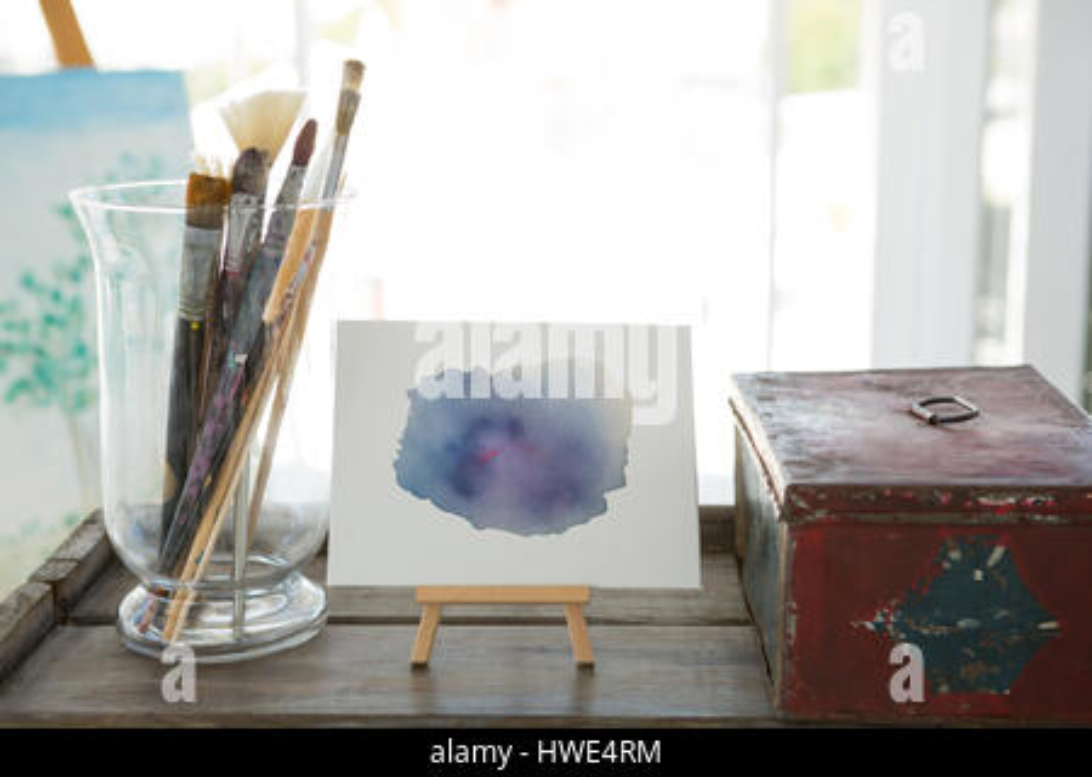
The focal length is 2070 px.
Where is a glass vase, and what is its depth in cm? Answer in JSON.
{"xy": [134, 440], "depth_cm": 103.5}
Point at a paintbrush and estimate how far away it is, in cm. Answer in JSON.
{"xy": [282, 353], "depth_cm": 101.2}
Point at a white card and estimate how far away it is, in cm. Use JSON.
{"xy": [515, 457], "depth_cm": 104.3}
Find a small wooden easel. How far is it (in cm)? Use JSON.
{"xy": [503, 598], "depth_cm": 102.9}
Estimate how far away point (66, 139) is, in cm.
146.0
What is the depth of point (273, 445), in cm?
103.1
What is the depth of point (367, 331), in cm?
106.2
